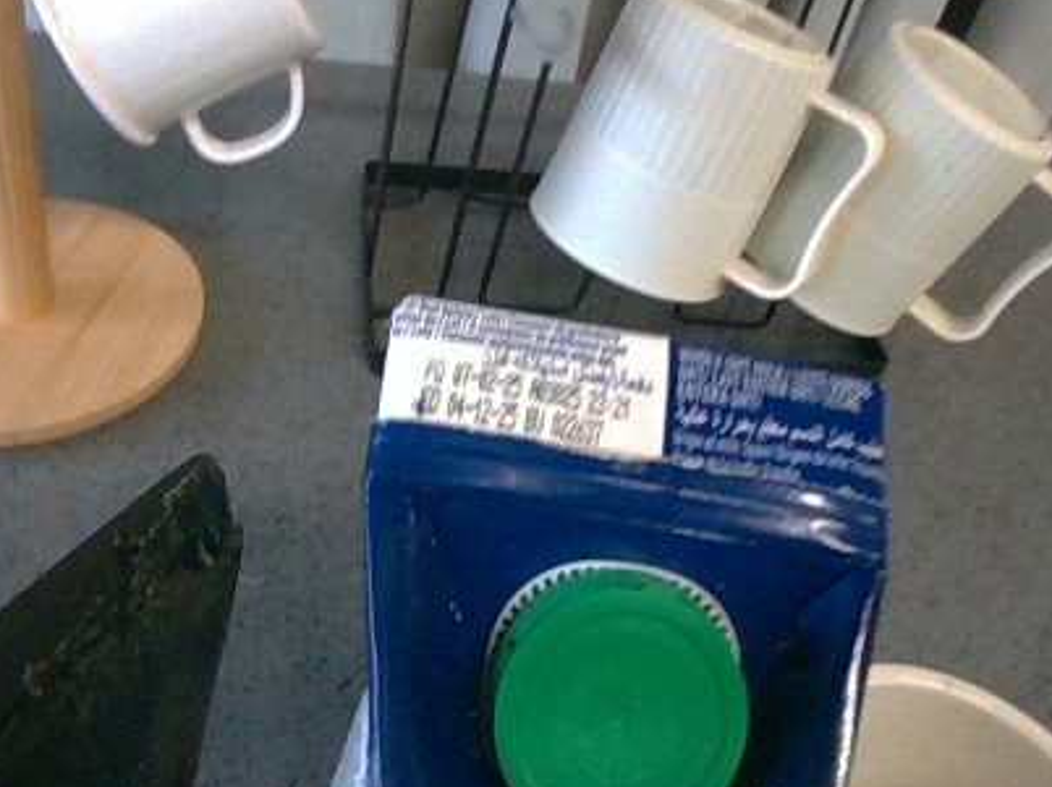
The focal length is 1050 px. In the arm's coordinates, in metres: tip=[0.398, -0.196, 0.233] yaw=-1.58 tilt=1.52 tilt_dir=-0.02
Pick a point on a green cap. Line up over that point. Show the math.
Green cap: at (616, 709)
Spot straight below the gripper: (577, 647)
Offset right in the picture: about 0.006 m
Offset up in the picture: about -0.004 m
Picture right, in the arm's axes = (cos(yaw), sin(yaw)) = (cos(-1.58), sin(-1.58)) = (-0.009, -1.000)
Picture up, in the arm's axes = (-sin(yaw), cos(yaw)) = (1.000, -0.009)
Move = offset right * picture right + offset up * picture up = 0.006 * (-0.009, -1.000) + (-0.004) * (1.000, -0.009) = (-0.004, -0.006) m
New position = tip + move = (0.398, -0.196) + (-0.004, -0.006) = (0.394, -0.202) m
Distance to move = sqrt((-0.004)^2 + (-0.006)^2) = 0.007 m
Lined up before the move (within 0.02 m)? 0.007 < 0.02, so yes
